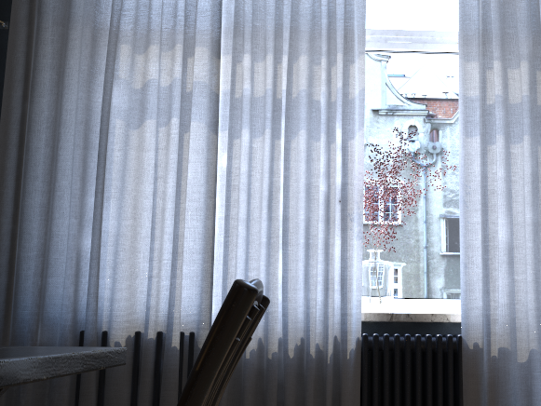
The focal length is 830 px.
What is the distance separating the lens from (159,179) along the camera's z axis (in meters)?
3.68

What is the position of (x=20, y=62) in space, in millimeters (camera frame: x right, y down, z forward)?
(-1111, -627, 3791)

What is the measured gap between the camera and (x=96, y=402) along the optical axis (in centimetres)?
358

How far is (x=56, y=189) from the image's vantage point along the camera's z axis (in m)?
3.73

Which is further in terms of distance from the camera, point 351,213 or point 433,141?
point 433,141

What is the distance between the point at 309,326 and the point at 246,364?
31cm

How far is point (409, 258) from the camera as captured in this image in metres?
3.97

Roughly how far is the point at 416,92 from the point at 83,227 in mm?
1723

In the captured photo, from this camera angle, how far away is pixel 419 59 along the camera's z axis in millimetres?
4114

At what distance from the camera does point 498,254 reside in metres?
3.53

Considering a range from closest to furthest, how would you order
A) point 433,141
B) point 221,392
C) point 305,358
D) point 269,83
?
point 221,392 → point 305,358 → point 269,83 → point 433,141

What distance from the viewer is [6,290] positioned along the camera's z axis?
3640mm

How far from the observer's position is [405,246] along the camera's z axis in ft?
13.0

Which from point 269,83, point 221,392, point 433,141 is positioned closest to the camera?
point 221,392

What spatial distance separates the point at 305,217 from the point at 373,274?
415 mm

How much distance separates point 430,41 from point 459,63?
43 centimetres

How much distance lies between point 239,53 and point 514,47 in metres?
1.25

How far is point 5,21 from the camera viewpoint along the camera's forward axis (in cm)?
401

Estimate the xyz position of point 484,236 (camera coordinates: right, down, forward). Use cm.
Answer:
(93, 14, 353)

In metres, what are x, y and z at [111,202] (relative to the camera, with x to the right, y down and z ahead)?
(-0.69, 0.00, 3.71)

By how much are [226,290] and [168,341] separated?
320 mm

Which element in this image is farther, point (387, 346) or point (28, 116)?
point (28, 116)

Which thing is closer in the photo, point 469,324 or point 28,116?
point 469,324
